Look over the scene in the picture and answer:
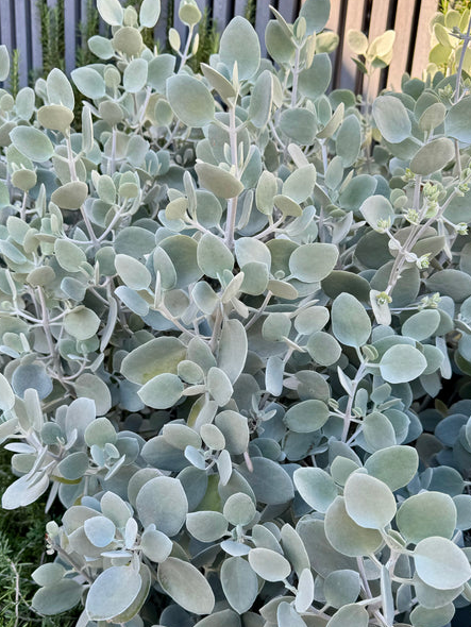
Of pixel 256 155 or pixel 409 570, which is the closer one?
pixel 409 570

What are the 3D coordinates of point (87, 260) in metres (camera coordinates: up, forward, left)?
(0.07, 0.92, 0.19)

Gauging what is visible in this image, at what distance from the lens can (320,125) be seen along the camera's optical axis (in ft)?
3.40

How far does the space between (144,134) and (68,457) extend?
0.69 meters

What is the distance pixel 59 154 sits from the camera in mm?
989

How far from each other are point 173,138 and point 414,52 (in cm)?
217

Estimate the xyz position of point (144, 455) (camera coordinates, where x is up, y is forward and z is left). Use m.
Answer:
(-0.15, 0.77, 0.10)

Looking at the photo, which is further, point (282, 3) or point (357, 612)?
point (282, 3)

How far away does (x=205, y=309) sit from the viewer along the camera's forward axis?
0.72m

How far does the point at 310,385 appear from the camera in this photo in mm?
834

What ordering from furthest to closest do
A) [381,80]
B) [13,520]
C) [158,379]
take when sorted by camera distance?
1. [381,80]
2. [13,520]
3. [158,379]

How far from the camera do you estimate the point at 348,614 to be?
0.61m

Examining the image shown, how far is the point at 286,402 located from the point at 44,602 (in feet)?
1.29

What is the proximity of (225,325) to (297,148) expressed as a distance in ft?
0.90

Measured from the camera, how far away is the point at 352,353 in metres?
0.94

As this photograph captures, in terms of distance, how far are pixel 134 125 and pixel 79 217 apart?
0.55ft

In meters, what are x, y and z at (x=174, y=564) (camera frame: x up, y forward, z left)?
(-0.24, 0.68, 0.06)

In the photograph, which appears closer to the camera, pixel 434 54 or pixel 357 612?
pixel 357 612

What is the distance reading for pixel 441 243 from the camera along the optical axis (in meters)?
0.84

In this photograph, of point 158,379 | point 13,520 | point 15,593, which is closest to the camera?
point 158,379

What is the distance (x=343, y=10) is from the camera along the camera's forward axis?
3.29 meters

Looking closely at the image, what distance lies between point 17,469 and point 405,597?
434mm

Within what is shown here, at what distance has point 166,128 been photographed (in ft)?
3.91
